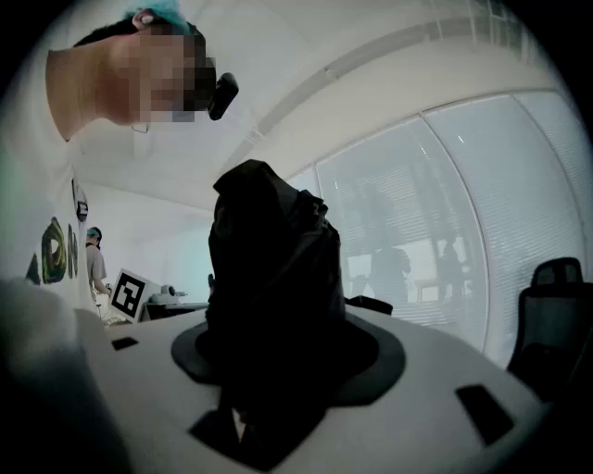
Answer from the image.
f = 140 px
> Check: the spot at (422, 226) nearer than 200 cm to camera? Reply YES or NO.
YES
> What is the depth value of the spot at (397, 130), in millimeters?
890 mm
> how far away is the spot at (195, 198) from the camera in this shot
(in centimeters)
248.6 cm
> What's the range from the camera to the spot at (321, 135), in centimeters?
143.2 cm
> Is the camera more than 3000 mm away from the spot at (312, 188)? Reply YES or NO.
NO
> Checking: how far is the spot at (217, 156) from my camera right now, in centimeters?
233.2 cm
